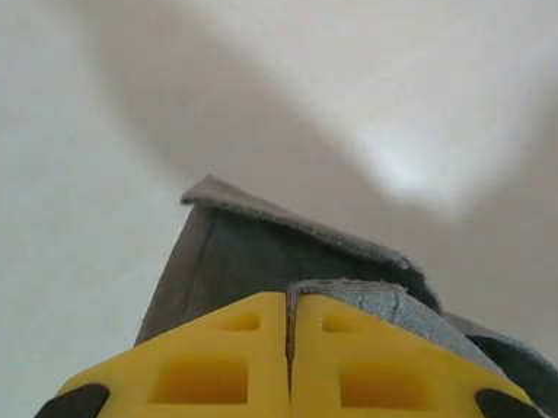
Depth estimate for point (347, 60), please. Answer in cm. 46.6 centimetres
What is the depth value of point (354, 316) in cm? 8.4 centimetres
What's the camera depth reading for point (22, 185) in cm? 45.0 centimetres
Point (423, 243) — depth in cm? 52.4 centimetres
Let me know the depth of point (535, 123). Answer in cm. 51.1 centimetres
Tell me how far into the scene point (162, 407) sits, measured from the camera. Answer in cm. 6.5 centimetres
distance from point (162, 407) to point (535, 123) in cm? 51.9 centimetres
